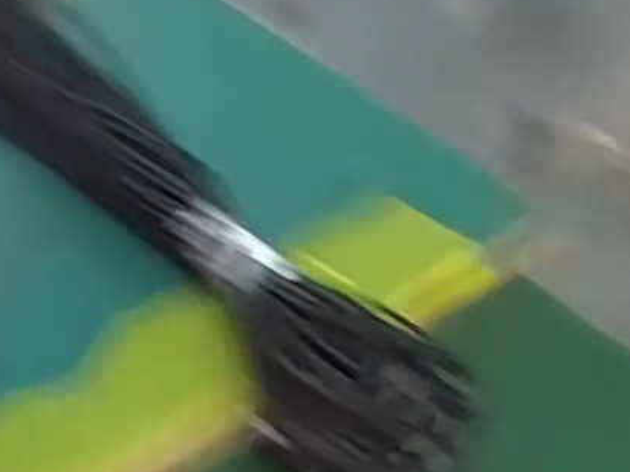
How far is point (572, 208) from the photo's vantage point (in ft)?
7.06

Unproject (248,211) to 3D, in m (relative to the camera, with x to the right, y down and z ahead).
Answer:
(-0.075, -0.027, 1.058)

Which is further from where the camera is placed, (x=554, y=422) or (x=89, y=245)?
(x=89, y=245)

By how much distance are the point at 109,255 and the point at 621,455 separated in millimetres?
472

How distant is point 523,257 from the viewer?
6.492ft

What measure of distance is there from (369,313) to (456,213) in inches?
20.81

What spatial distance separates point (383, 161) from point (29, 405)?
63.9cm

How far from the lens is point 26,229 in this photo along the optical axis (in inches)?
33.72

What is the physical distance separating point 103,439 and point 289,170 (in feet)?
1.96

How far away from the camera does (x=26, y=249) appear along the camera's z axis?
85.6 cm

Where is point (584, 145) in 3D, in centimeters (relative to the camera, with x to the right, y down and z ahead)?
(58.7, -19.5, 221.8)

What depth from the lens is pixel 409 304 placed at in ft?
2.03

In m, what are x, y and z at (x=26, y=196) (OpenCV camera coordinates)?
(-0.263, -0.037, 0.847)

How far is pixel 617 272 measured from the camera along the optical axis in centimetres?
199.8

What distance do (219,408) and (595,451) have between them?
0.30 meters

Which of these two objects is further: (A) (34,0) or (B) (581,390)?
(A) (34,0)

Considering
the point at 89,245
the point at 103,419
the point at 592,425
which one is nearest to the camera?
the point at 103,419

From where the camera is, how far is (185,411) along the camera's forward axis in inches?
20.29

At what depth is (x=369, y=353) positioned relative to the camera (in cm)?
52.9

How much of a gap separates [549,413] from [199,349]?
0.29 meters

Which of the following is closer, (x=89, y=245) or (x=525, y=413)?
(x=525, y=413)

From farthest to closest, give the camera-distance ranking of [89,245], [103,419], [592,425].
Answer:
1. [89,245]
2. [592,425]
3. [103,419]

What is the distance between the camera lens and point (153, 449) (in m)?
0.50
